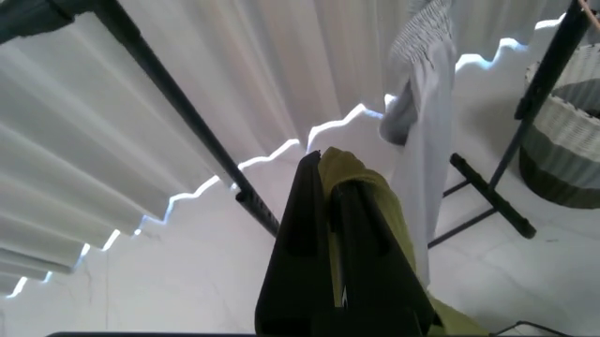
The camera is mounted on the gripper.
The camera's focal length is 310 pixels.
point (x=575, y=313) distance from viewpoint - 93.3 centimetres
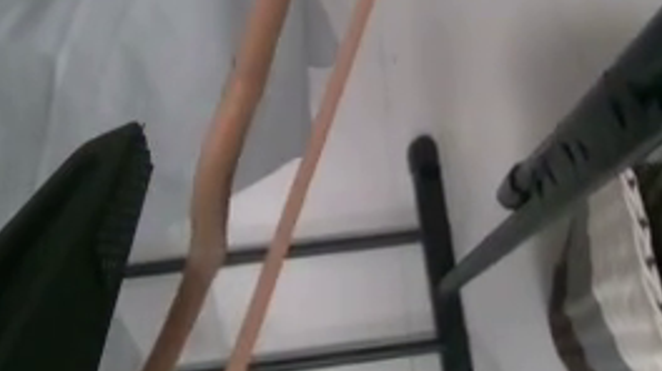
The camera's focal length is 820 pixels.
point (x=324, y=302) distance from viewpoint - 107.7 centimetres
